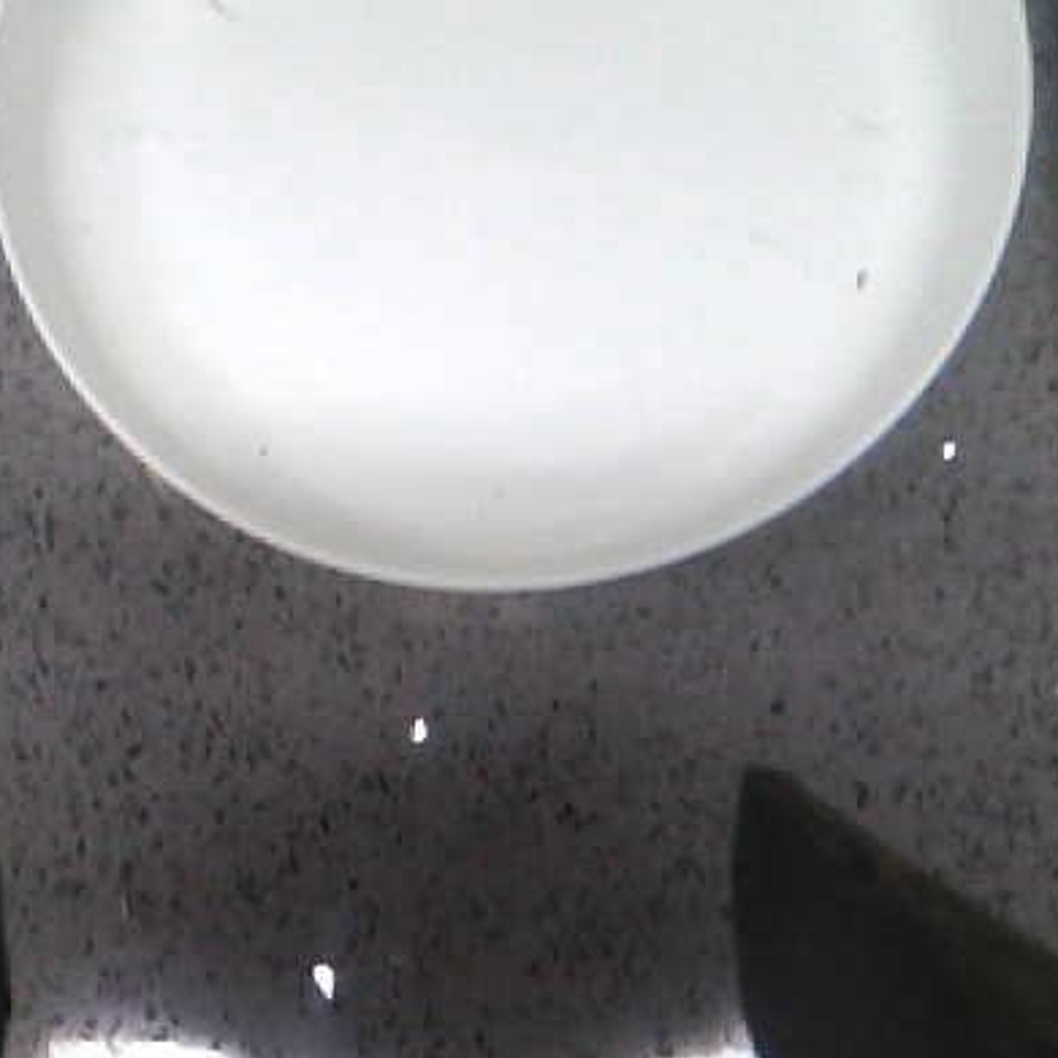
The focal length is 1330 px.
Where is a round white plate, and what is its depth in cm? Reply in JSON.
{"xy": [462, 291], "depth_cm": 24.9}
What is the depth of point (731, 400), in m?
0.24
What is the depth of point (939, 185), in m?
0.24
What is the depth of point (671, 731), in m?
0.23
